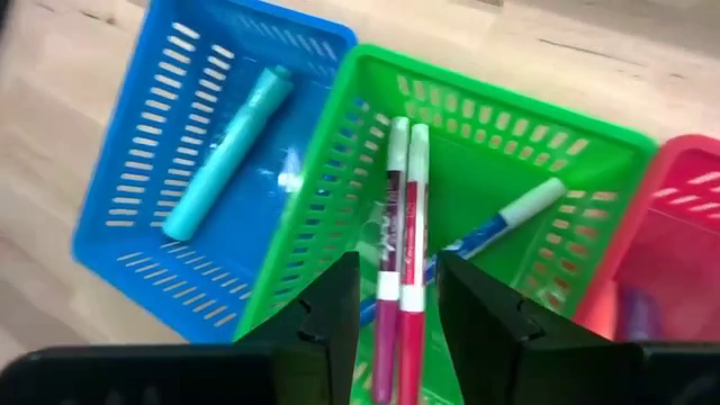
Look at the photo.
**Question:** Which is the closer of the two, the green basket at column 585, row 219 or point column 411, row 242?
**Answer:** It looks like the green basket at column 585, row 219 is nearer.

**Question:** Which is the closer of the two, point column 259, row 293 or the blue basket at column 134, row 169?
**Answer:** It looks like point column 259, row 293 is nearer.

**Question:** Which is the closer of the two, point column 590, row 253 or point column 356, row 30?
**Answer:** It looks like point column 590, row 253 is nearer.

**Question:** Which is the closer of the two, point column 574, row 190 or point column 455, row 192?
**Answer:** It looks like point column 574, row 190 is nearer.

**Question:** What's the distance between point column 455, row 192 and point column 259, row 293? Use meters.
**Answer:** 0.103 m

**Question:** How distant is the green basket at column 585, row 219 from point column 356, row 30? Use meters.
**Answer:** About 0.152 m, straight-line.

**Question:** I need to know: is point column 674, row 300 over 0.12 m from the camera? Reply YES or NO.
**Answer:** YES

